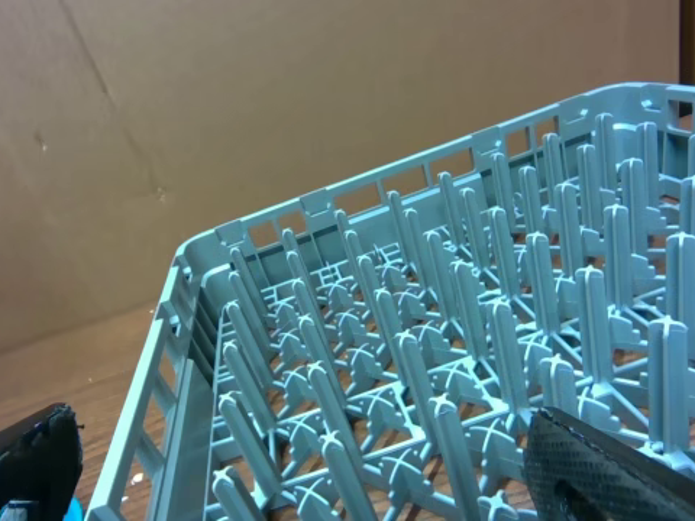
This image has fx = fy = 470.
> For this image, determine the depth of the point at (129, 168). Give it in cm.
The point at (129, 168) sits about 55.6 cm away.
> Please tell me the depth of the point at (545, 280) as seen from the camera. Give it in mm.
Close to 328 mm.
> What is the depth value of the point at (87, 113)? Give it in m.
Its depth is about 0.522 m.
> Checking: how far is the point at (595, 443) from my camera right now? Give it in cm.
I'd estimate 7.9 cm.
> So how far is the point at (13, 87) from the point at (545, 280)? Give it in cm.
About 57.9 cm apart.
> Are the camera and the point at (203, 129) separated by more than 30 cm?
Yep.
